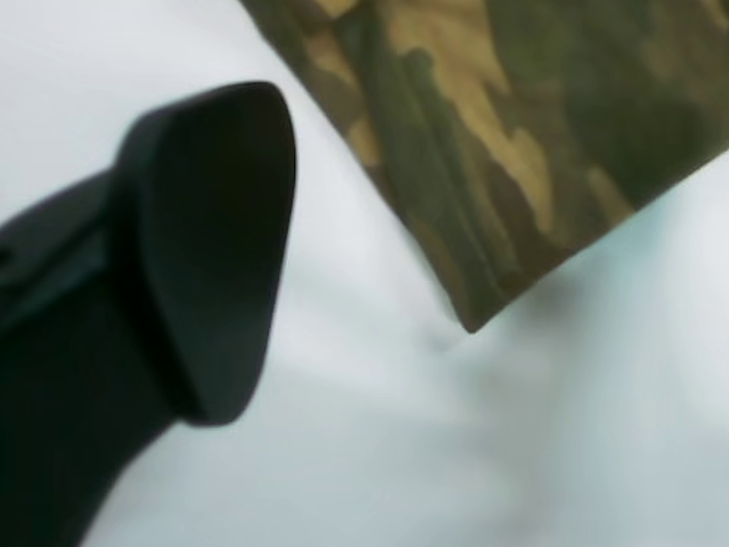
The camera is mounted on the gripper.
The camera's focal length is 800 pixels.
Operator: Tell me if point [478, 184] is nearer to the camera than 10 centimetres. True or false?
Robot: false
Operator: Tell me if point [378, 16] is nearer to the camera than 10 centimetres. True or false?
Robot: false
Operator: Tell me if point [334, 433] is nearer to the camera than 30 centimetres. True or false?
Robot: true
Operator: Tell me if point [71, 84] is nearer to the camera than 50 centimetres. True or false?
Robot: true
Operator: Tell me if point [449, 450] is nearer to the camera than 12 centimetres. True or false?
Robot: false
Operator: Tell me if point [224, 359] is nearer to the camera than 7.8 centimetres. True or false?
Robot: false
